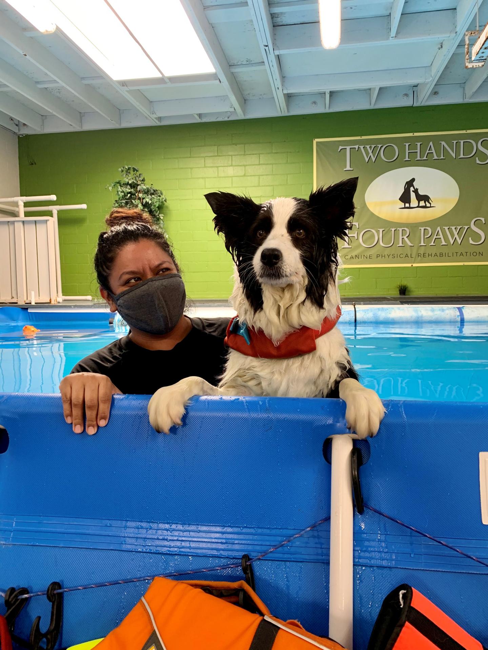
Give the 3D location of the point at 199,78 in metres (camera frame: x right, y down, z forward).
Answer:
(-0.66, -3.63, 6.64)

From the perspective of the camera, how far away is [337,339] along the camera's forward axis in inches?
59.9

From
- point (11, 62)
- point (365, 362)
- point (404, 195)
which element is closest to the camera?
point (365, 362)

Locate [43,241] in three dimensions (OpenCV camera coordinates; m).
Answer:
(-3.47, -1.44, 7.81)

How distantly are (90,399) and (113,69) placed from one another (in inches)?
259

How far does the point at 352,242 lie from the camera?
7914 millimetres

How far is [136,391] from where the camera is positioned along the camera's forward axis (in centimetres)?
164

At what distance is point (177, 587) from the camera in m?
0.89

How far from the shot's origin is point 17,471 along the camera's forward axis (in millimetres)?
1092

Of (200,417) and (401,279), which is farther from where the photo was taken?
(401,279)

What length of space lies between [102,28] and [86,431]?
573cm

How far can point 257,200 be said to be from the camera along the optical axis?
809 cm

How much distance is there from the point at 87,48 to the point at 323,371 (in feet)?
19.1

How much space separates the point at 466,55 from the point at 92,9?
13.0 ft

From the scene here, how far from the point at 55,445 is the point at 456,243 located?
7.94 m

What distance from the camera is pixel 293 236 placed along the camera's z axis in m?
1.49

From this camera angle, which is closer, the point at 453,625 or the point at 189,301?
the point at 453,625

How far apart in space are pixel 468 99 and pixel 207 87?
424 centimetres

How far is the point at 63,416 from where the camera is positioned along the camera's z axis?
1.09 meters

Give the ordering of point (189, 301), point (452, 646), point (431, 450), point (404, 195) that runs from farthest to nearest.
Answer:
point (404, 195), point (189, 301), point (431, 450), point (452, 646)

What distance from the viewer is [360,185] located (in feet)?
25.2

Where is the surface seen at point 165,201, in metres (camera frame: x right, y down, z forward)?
(-1.44, -2.26, 8.24)

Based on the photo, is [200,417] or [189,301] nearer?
[200,417]
